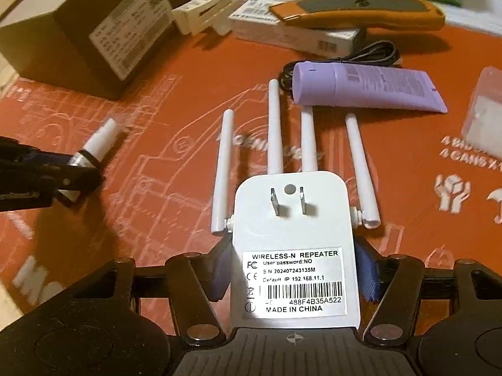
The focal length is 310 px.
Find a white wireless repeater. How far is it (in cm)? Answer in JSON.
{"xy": [291, 225], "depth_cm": 13.0}
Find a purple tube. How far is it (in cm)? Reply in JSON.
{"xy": [319, 84], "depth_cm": 19.7}
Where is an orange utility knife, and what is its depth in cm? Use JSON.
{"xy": [319, 12], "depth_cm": 22.5}
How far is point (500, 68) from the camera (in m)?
0.23
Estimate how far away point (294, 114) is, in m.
0.23
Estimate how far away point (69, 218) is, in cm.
21.3
